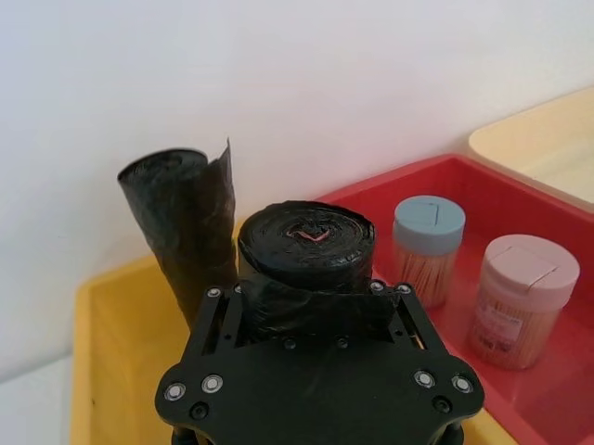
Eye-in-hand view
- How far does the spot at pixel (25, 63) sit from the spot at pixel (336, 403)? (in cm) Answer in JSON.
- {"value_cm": 24.9}
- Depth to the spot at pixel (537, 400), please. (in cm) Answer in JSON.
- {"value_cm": 23.4}
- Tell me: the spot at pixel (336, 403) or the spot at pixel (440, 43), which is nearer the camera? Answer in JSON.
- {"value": "spot at pixel (336, 403)"}
